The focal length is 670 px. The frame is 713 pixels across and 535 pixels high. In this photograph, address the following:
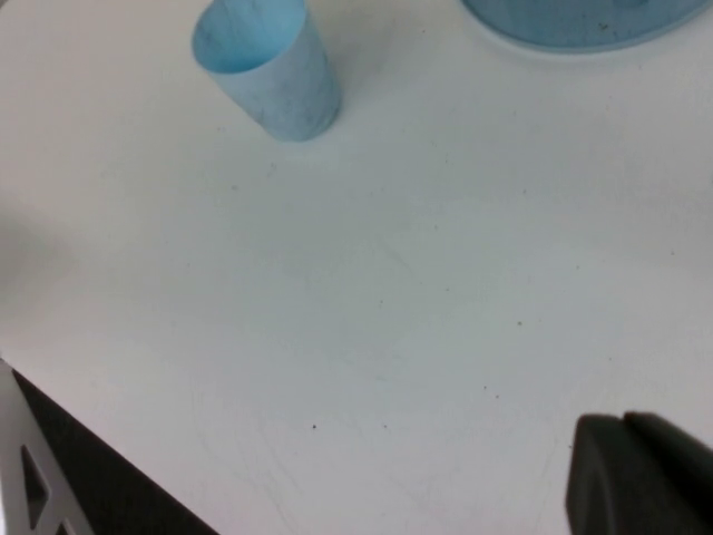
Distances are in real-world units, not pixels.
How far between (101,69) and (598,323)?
454 millimetres

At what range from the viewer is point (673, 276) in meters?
0.35

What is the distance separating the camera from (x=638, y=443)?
0.10 m

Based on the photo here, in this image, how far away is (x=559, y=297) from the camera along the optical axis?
368 millimetres

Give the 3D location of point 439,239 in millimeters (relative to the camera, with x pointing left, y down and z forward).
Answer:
(-55, -22, 406)

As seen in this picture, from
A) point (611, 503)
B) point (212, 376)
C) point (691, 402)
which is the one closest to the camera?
point (611, 503)

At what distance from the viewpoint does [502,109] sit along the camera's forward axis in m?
0.43

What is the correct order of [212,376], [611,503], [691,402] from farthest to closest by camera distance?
[212,376], [691,402], [611,503]

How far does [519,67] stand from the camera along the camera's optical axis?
43.2cm

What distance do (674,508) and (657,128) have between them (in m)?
0.35

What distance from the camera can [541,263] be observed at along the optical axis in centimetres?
37.9

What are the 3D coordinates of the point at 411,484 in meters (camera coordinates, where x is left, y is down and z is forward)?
(-0.034, 0.111, 0.358)

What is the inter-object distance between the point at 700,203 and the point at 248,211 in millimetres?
278

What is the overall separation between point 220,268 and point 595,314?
24.2 centimetres

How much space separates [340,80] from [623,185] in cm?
20.8

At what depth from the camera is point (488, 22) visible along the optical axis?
0.45 metres

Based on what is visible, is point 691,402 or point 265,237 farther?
point 265,237

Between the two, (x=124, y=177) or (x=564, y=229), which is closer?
(x=564, y=229)

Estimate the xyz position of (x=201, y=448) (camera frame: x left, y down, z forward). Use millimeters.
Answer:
(89, 106, 412)

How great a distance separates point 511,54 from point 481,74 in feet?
0.07

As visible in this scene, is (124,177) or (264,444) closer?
(264,444)

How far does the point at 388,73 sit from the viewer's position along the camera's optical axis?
0.47 metres

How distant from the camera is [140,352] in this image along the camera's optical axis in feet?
1.50
